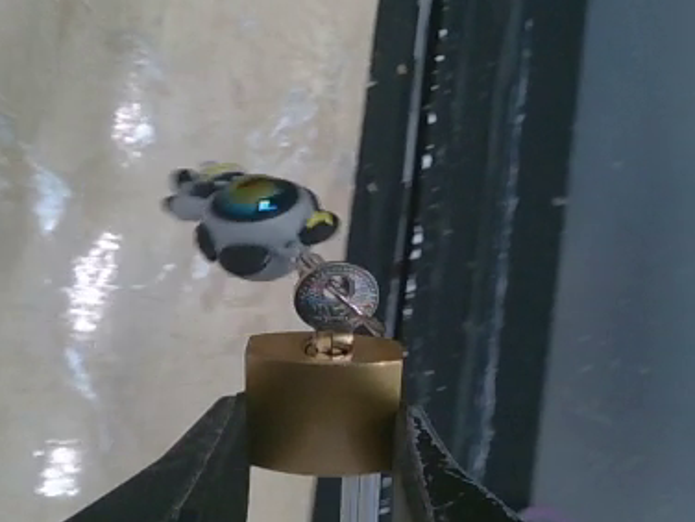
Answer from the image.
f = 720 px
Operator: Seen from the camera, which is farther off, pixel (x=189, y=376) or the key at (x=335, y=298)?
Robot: Pixel (x=189, y=376) is deeper.
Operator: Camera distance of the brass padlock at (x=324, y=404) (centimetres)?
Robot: It's roughly 13.3cm from the lens.
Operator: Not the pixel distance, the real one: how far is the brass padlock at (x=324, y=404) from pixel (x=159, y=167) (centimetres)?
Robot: Looks like 20.0cm.
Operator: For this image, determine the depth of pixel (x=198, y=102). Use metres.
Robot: I'd estimate 0.318m.
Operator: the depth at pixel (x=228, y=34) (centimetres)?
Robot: That's 32.6cm.
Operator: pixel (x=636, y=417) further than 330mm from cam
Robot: Yep.
